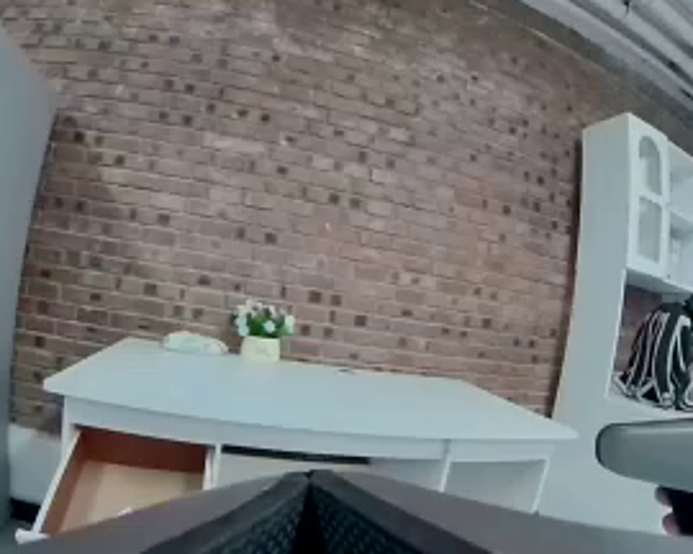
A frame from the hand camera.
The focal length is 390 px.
Is the desk seen at <316, 401> in front of point <88, 257>, as seen from the camera? (yes/no)
Yes.

Point <440, 455> and point <586, 503>: which of them is farther from the lens?
point <586, 503>

Using depth, how far is point <393, 109> from the desk seen at <316, 401>? Measure in meters. Number only.
1.114

Which of point <29, 332> and point <393, 109> is the camera farther from?
point <393, 109>

In this picture, how far from the camera is point <268, 252>? Measure in meters. Number only.
1.276

